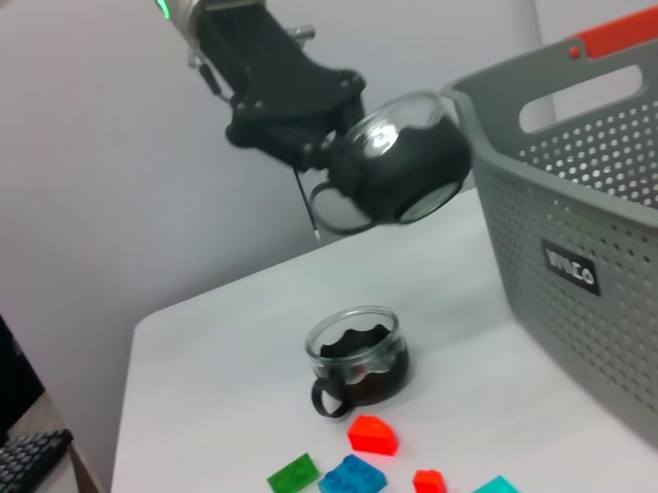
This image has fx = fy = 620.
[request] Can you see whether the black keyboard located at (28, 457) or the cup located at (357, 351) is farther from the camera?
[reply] the black keyboard
